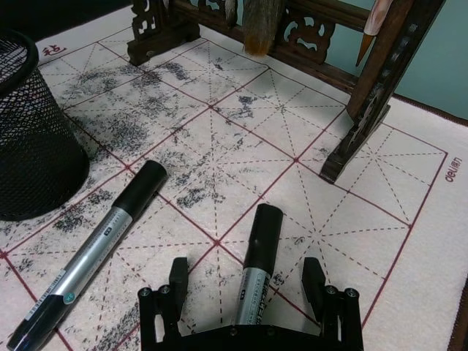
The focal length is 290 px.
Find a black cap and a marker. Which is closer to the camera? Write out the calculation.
Black cap: at (260, 256), depth ≈ 17.8 cm
Marker: at (38, 325), depth ≈ 15.4 cm
Comparison: 15.4 < 17.8
Answer: marker
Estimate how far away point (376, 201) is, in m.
0.226
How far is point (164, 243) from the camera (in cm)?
20.1
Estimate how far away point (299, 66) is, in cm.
24.5
